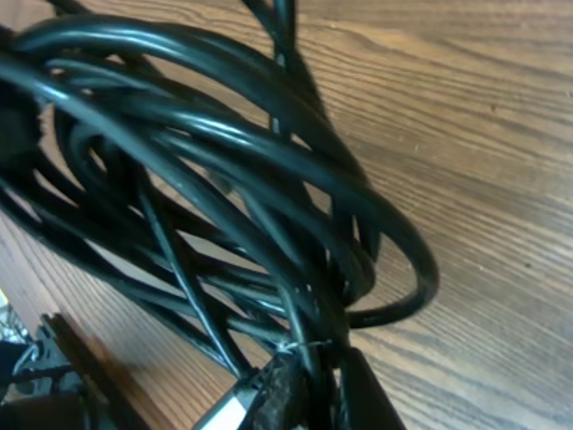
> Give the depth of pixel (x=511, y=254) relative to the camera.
23.7 cm.
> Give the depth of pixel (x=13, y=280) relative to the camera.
68.0 cm.
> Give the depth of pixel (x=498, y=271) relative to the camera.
24.1 cm.
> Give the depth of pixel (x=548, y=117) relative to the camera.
22.9 cm.
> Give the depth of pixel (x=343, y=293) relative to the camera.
9.9 cm.
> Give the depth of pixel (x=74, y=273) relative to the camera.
56.4 cm.
